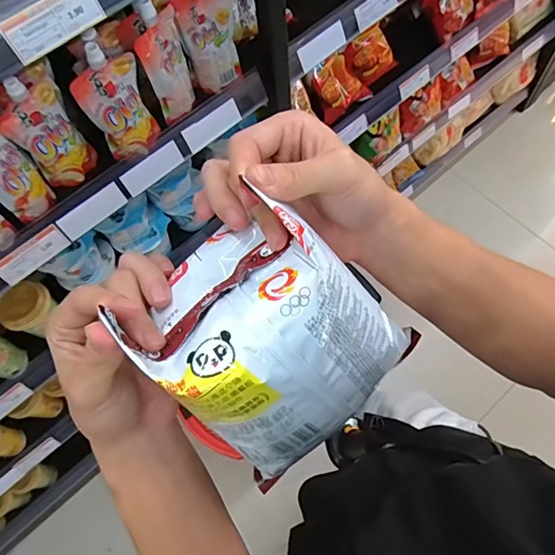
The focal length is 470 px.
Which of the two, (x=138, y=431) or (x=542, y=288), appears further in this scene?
(x=542, y=288)

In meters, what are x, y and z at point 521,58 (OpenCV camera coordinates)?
(0.750, -0.674, 1.425)

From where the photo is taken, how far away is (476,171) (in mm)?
1927

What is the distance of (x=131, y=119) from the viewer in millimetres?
613

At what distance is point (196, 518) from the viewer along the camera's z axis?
32.8 centimetres

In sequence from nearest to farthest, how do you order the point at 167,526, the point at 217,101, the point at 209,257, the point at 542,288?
the point at 209,257, the point at 167,526, the point at 542,288, the point at 217,101

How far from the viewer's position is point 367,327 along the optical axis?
11.52 inches

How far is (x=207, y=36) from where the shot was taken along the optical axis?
0.63 m

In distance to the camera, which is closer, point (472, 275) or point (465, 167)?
point (472, 275)

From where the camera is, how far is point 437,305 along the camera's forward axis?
0.34 m

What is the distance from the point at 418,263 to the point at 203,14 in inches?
18.65

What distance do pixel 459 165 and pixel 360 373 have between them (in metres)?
1.86

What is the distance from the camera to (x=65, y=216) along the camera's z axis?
63.5cm

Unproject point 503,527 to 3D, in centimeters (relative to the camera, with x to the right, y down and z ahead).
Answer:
(12.6, 14.0, 26.0)

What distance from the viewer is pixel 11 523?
1.24 metres

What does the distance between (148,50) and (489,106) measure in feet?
4.47

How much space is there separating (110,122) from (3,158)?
0.435ft

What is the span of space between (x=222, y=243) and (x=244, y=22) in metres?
0.54

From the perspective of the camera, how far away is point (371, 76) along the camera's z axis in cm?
101.0

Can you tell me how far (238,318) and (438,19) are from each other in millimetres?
1042

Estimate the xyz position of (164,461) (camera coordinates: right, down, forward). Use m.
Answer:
(-0.076, 0.124, 0.317)

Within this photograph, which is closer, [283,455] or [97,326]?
[97,326]

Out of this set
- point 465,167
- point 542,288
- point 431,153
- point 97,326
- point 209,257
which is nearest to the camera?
point 97,326
